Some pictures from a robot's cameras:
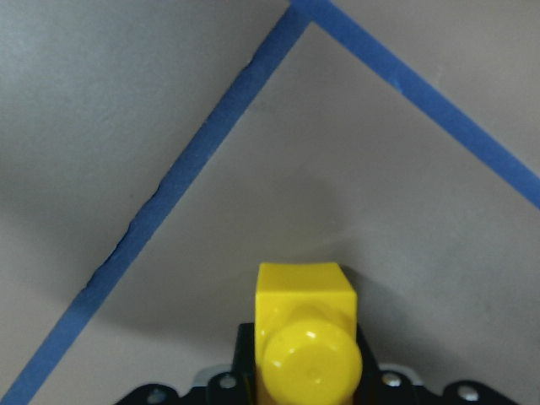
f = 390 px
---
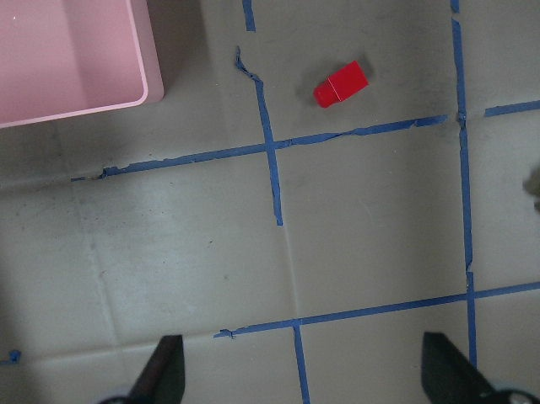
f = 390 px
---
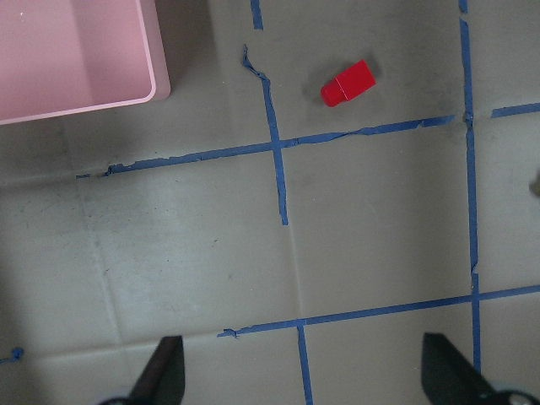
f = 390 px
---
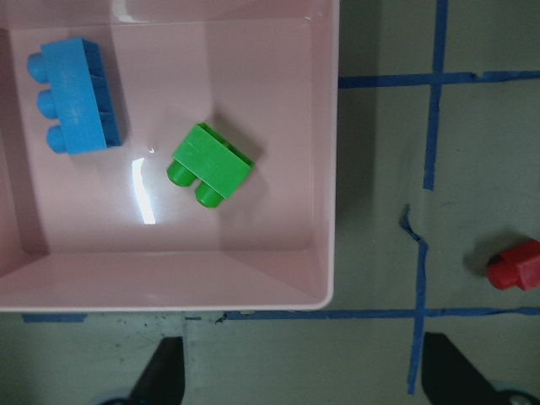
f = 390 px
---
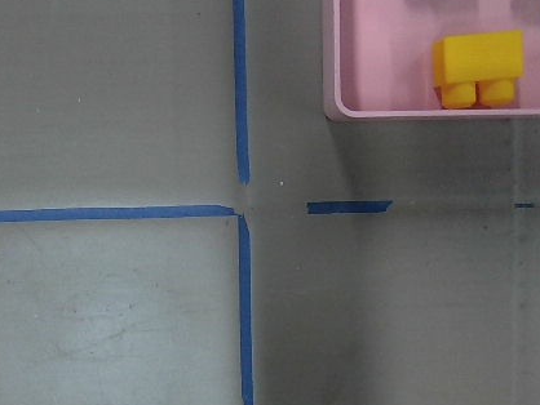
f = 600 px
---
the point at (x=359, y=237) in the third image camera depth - 0.51 meters
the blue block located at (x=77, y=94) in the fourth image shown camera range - 0.34 meters
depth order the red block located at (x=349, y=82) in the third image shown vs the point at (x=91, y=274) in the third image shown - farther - the point at (x=91, y=274) in the third image shown
